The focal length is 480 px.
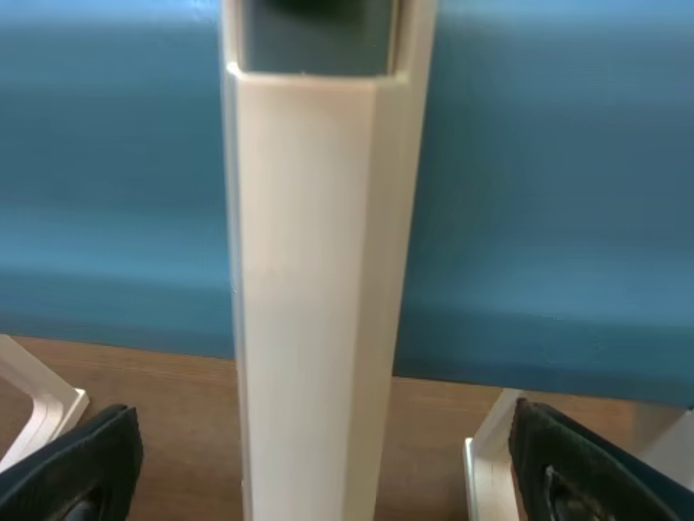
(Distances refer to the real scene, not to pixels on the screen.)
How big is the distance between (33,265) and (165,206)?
3.6 centimetres

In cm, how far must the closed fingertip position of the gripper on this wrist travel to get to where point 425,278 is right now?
3.4

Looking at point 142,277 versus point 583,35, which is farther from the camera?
point 142,277

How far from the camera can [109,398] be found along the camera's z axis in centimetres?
34.4

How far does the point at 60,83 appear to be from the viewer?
90mm

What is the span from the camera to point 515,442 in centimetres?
9.6

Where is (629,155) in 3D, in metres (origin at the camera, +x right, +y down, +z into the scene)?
(0.049, -0.018, 0.084)

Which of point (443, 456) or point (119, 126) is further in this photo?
point (443, 456)

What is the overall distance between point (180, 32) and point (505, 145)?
6.0 cm

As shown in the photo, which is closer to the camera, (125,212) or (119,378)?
(125,212)

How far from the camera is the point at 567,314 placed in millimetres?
93

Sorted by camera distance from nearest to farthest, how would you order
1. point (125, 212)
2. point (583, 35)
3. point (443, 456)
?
point (583, 35) < point (125, 212) < point (443, 456)

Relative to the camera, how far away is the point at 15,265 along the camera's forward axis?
0.342ft

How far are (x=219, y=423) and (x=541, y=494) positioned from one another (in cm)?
28.5

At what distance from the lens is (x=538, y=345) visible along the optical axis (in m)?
0.096

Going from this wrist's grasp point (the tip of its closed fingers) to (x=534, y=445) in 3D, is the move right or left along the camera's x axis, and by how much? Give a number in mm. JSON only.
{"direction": "right", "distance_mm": 38}

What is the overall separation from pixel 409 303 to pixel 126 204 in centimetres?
6.3

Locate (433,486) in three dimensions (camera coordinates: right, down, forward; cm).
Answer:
(5.4, 14.3, 29.9)

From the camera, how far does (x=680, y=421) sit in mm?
96

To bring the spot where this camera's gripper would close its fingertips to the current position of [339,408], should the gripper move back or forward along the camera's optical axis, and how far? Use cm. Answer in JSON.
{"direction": "back", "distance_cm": 3.0}

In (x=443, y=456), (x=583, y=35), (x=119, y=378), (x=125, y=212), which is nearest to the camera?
(x=583, y=35)

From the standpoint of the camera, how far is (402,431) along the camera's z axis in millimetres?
330

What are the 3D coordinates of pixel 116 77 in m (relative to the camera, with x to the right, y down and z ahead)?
(-0.044, -0.035, 0.089)

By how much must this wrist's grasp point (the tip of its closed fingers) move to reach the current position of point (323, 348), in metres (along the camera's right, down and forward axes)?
(0.001, -0.019, -0.034)

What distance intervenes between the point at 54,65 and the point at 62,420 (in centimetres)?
29.9

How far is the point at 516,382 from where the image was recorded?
0.328 ft

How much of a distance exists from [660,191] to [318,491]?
7.8cm
